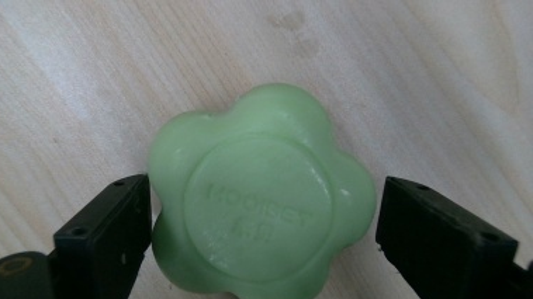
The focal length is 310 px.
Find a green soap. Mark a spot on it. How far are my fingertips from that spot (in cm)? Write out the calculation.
Where the fingertips would meet: at (258, 186), depth: about 11.2 cm
Green soap: at (266, 195), depth: about 7.7 cm
Ahead = object depth - fingertip depth = 7.7 - 11.2 = -3.5 cm
Right of the fingertips: about -0.1 cm
Down from the fingertips: about 0.0 cm
Total distance = sqrt(ahead^2 + right^2 + down^2) = sqrt((-3.5)^2 + (-0.1)^2 + 0.0^2) = 3.5 cm
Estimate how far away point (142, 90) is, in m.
0.108
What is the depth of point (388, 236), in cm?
8.7
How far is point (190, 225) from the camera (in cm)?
7.8
